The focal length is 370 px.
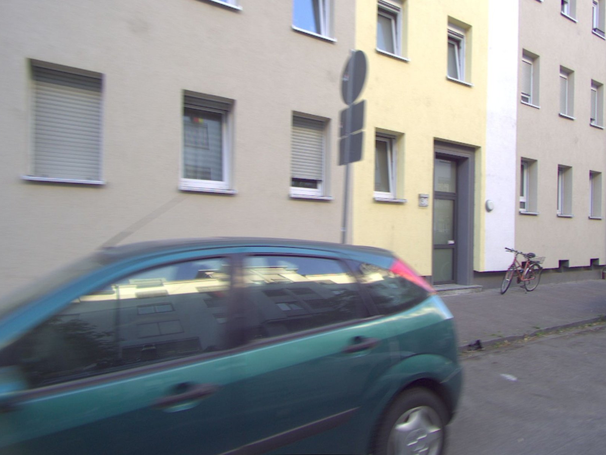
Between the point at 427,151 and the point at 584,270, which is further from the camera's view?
the point at 584,270

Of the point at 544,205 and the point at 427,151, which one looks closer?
the point at 427,151

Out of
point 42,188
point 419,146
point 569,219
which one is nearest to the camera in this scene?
point 42,188

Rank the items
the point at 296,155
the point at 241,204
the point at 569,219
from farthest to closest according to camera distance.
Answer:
1. the point at 569,219
2. the point at 296,155
3. the point at 241,204

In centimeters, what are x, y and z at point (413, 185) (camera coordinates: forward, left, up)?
(776, -234, 85)

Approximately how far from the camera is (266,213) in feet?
20.4

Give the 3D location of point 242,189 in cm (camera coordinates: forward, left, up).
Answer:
(599, 96, 58)

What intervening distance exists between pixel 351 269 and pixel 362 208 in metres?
5.06

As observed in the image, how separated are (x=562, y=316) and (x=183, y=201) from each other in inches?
266

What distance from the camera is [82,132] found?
5.22 m

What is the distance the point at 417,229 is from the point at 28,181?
6.58 meters

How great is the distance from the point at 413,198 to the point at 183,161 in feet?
14.9

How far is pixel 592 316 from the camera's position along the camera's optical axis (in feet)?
21.9

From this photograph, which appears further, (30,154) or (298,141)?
(298,141)

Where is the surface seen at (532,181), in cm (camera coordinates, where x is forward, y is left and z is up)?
(995, -629, 121)

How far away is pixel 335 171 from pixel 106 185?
3.65 meters

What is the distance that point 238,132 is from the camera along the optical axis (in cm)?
595

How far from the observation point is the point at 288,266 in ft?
6.87

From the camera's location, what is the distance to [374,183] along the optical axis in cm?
784

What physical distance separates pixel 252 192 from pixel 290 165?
40.1 inches

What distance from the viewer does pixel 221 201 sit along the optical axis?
5.85 metres

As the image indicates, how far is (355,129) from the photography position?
430 centimetres

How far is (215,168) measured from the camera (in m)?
6.38
